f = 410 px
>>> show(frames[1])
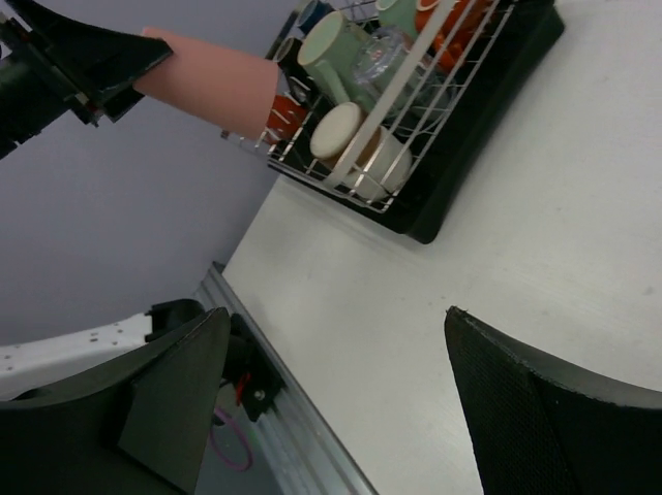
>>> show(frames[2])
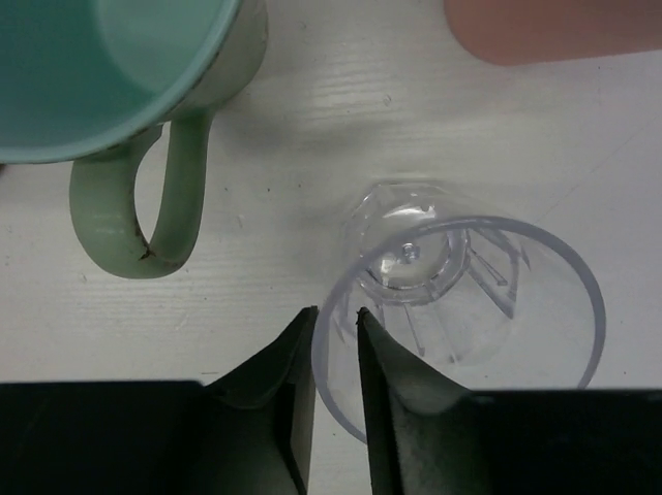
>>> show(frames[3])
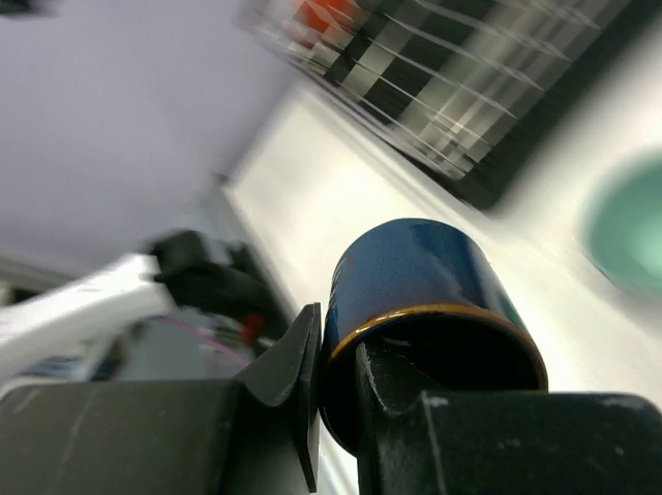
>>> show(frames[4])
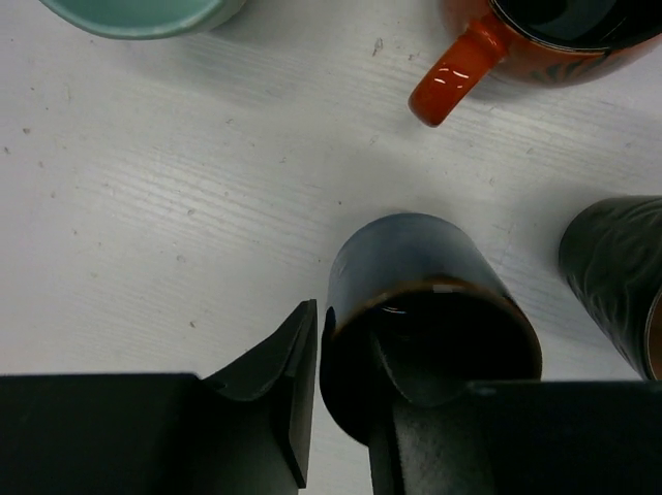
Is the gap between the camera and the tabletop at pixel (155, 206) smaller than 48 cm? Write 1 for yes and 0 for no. 1
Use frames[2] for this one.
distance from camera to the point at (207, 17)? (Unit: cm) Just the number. 17.1
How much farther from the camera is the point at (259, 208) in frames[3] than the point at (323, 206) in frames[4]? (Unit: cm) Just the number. 47.0
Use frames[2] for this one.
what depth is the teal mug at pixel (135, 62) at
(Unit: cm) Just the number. 17.4
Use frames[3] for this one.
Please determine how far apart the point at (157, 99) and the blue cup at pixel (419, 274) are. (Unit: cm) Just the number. 64.5
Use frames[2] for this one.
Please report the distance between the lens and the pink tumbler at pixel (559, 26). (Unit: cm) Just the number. 14.4
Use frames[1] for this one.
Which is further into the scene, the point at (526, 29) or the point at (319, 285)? point at (319, 285)
